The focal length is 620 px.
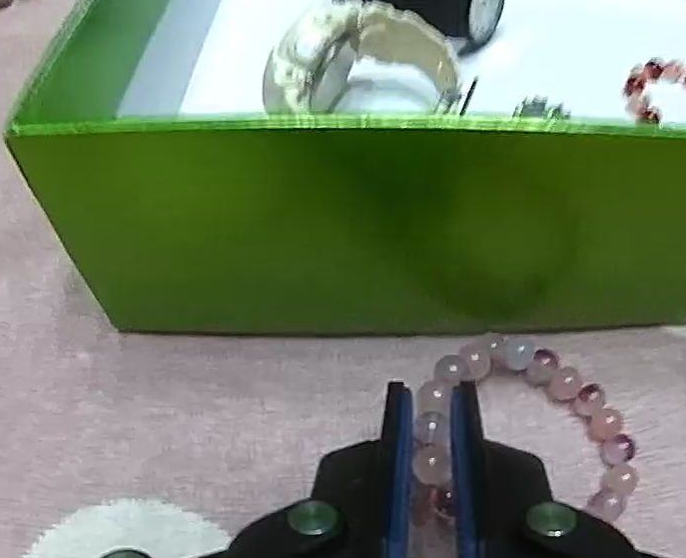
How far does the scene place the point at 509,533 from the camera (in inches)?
3.11

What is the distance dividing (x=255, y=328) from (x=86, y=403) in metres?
0.051

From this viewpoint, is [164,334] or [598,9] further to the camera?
[598,9]

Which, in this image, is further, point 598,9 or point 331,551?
point 598,9

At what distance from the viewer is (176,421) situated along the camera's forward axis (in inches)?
5.85

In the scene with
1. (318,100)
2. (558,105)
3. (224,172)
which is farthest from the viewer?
(558,105)

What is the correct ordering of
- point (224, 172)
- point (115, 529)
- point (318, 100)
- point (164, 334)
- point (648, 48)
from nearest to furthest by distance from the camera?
point (224, 172), point (115, 529), point (164, 334), point (318, 100), point (648, 48)

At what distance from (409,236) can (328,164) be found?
0.085 ft

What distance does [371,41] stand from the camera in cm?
19.7

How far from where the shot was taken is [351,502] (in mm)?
88

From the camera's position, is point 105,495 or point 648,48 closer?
point 105,495

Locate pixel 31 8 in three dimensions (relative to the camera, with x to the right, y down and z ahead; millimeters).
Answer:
(-169, -136, 271)

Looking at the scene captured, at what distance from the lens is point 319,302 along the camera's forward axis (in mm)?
145

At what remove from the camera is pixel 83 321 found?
0.542ft

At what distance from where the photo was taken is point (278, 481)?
0.457 feet

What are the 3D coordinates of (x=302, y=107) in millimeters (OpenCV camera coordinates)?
(-13, -50, 174)

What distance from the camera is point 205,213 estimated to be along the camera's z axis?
0.394ft

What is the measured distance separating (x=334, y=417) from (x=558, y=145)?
0.277ft

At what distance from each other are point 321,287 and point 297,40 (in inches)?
3.05

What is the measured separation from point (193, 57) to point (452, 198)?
0.151 meters

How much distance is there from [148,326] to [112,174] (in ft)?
0.189

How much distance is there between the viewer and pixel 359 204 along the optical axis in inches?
4.60

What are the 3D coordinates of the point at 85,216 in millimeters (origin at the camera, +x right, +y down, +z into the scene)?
(-55, -12, 122)
